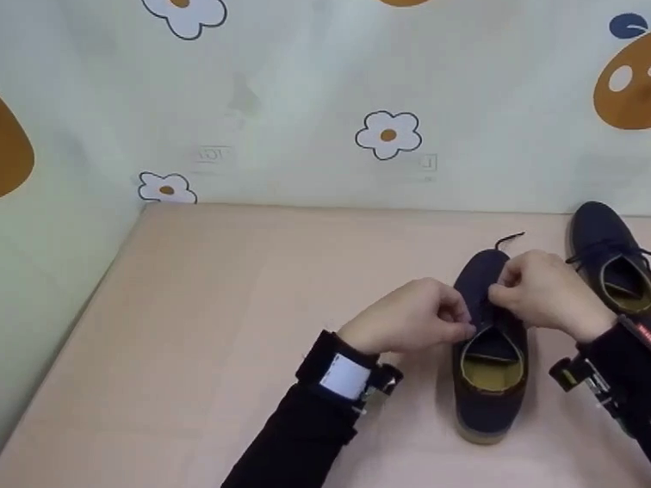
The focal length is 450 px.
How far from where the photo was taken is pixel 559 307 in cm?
37.9

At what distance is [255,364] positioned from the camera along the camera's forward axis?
574 millimetres

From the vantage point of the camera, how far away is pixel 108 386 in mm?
599

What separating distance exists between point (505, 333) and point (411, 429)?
0.500ft

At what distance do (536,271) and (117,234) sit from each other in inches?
23.75

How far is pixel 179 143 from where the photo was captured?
706 mm

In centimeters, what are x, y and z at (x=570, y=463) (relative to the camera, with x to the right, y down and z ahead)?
(25.9, 23.4, 43.0)

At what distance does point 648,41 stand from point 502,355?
14.95 inches

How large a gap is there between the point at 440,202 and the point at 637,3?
1.180 ft

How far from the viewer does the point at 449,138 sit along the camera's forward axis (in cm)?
59.8

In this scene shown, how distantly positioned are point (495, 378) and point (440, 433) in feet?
0.289

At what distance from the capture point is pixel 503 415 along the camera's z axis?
0.447 meters

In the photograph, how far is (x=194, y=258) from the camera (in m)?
0.706

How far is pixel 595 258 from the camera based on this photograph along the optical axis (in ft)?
1.674

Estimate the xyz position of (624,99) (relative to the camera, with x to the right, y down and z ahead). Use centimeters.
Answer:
(36.3, -17.8, 50.2)

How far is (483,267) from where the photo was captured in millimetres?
579

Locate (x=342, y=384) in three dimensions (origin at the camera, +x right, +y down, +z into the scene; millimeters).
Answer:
(15, 124, 395)
